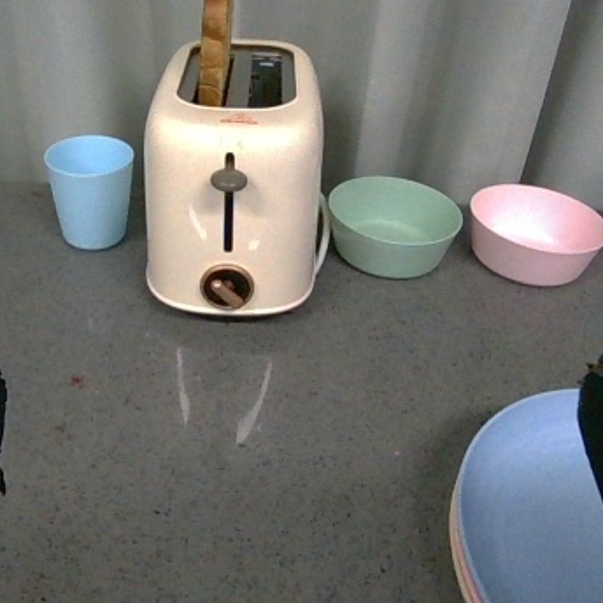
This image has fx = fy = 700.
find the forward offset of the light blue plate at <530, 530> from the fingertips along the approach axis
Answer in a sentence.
The light blue plate at <530, 530> lies ahead of the gripper tips, along the gripper axis, by 0.181 m.
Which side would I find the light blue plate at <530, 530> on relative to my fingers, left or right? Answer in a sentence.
The lateral correction needed for the light blue plate at <530, 530> is to the right.
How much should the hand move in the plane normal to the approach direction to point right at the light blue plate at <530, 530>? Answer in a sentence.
Aligning the claw with the light blue plate at <530, 530> in gripper coordinates takes 0.164 m right and 0.276 m down.
